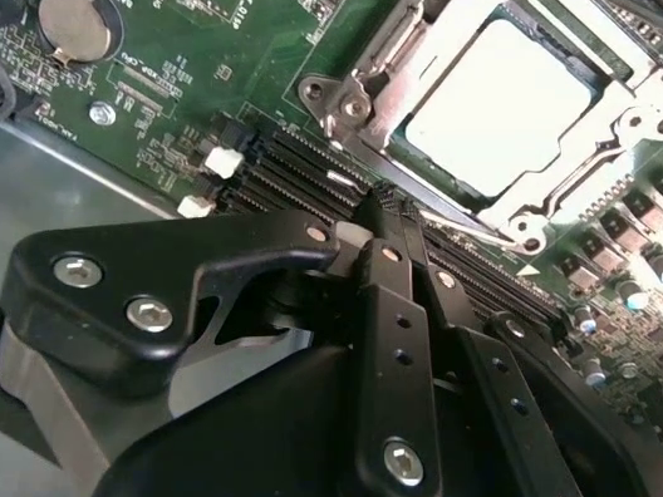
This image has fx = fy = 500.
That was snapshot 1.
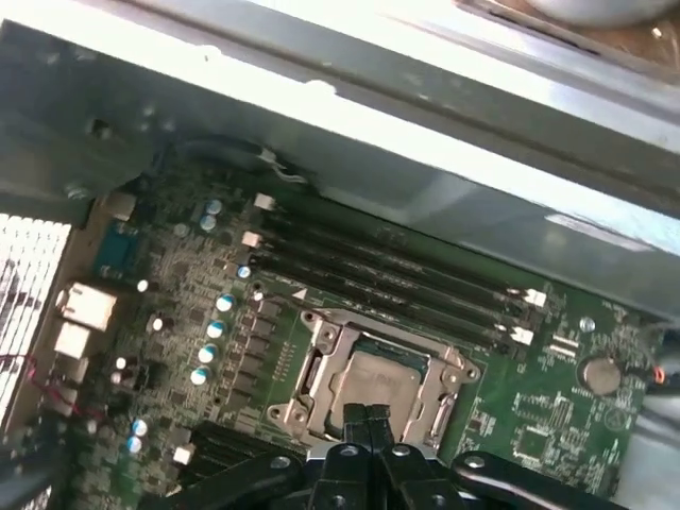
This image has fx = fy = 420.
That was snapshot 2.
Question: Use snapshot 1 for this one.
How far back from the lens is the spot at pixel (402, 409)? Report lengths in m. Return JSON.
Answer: {"estimate_m": 0.071}

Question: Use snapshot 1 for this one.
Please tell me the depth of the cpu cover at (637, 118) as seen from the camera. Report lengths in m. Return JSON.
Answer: {"estimate_m": 0.143}

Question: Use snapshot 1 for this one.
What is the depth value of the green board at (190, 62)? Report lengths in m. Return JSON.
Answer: {"estimate_m": 0.152}

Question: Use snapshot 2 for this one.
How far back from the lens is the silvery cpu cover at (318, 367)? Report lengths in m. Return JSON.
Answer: {"estimate_m": 0.225}

